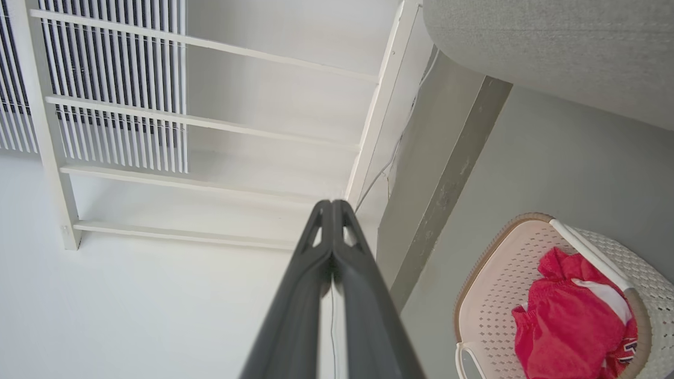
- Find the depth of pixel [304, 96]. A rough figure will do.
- It's 100 cm away.
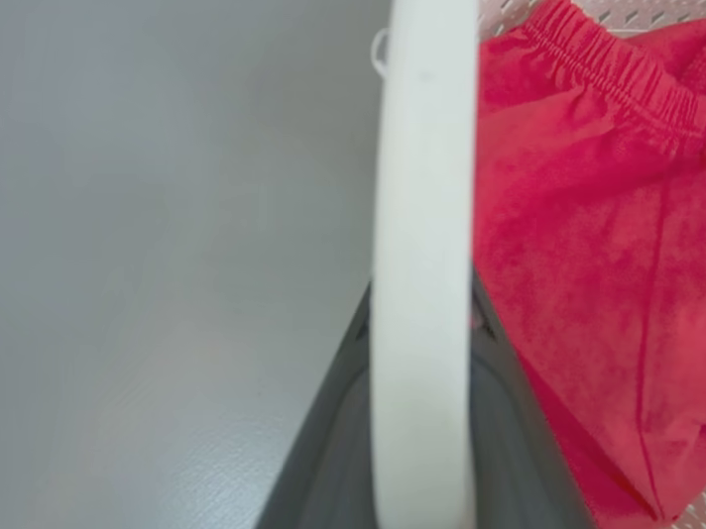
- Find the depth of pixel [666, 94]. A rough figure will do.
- It's 15 cm away.
